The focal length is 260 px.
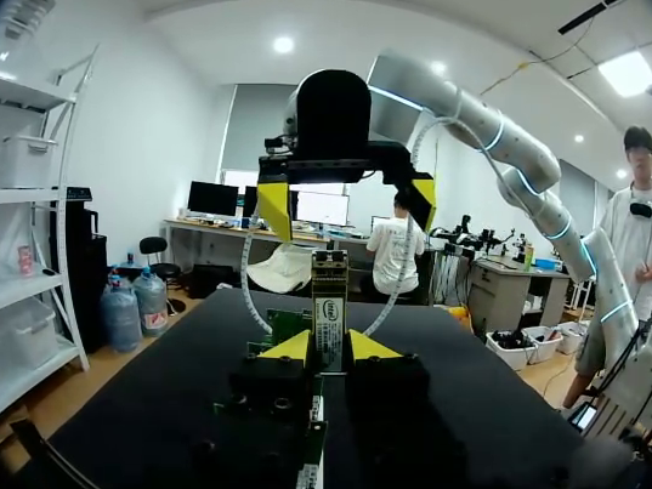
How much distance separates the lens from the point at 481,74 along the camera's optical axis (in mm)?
1777

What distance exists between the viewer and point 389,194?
299.4cm

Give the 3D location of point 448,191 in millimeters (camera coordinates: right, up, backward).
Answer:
(1559, 671, -2939)

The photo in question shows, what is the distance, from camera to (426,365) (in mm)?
417

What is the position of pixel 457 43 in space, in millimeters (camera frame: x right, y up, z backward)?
(1117, 1707, -1449)

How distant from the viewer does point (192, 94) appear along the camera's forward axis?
2.308m

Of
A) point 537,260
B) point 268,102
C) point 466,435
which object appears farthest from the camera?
point 268,102

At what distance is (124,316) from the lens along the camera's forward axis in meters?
1.143

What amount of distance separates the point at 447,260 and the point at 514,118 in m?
2.152

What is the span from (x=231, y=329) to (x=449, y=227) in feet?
10.076

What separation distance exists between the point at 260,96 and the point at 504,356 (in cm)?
379.0

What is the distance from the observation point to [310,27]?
162.6 centimetres

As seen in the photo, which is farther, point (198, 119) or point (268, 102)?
point (268, 102)

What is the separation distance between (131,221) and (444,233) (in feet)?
9.742

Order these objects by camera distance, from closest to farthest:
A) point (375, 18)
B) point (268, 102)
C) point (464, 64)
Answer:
1. point (375, 18)
2. point (464, 64)
3. point (268, 102)

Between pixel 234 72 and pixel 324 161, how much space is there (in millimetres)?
3185

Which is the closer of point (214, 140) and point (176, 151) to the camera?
point (176, 151)

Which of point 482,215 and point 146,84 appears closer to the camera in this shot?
point 146,84

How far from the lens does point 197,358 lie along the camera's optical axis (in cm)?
35.8

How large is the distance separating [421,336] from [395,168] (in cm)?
46.3

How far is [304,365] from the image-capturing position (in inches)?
3.28

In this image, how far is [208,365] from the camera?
34.6 cm

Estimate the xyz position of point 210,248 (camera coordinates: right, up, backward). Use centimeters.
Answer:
(-142.5, -5.3, -293.9)
